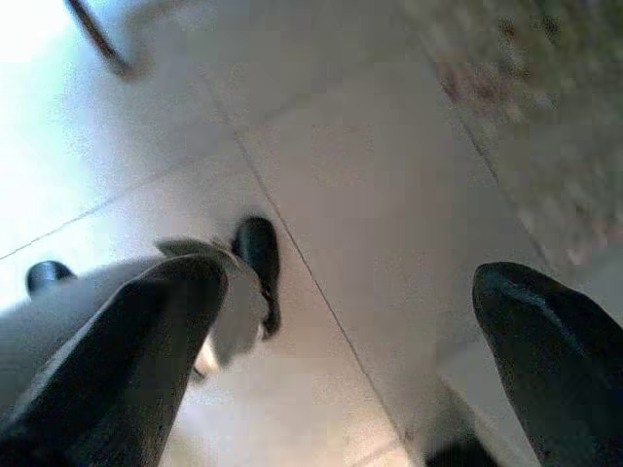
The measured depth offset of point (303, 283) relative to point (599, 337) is 58.0 centimetres.
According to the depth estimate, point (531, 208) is 69.2 centimetres from the camera.
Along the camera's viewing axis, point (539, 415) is 7.6 centimetres out.
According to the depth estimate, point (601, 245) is 65.6 centimetres from the camera.
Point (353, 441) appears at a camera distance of 66.8 centimetres.
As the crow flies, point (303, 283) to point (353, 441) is 28.8 centimetres.
